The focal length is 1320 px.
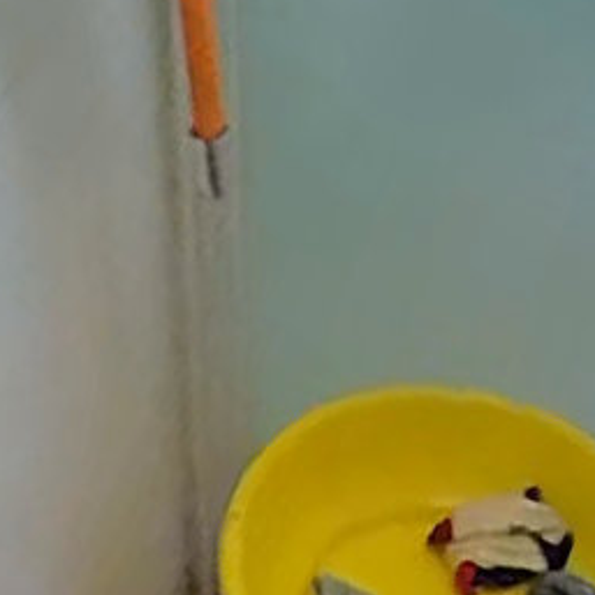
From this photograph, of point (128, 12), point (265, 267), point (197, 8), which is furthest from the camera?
point (265, 267)

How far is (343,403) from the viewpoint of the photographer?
1094 mm

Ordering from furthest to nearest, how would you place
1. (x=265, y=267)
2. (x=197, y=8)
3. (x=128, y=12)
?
(x=265, y=267) → (x=128, y=12) → (x=197, y=8)

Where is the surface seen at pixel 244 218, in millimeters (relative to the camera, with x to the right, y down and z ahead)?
(-42, -63, 1056)

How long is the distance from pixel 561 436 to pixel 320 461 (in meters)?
0.204

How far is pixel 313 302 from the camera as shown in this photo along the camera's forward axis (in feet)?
3.575

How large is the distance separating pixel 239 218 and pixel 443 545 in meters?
0.323

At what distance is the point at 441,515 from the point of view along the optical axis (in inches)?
44.63

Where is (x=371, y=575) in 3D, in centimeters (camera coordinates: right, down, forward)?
(6.2, 22.9, 111.0)

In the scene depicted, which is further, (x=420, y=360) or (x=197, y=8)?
(x=420, y=360)

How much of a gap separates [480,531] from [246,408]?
242 mm

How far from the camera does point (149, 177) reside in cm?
105.2

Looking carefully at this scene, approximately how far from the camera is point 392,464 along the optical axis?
3.633 feet

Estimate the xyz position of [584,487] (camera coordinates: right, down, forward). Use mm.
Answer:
(241, 159, 1108)

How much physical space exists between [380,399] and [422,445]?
0.177ft

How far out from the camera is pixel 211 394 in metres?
1.208

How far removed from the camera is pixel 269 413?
1.203m

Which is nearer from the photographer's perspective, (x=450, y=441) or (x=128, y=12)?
(x=128, y=12)

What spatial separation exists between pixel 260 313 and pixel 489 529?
26.4cm

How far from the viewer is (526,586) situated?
3.603 ft

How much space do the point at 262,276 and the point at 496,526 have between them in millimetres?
285

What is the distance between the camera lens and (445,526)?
1.117 meters

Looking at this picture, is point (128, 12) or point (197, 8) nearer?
point (197, 8)
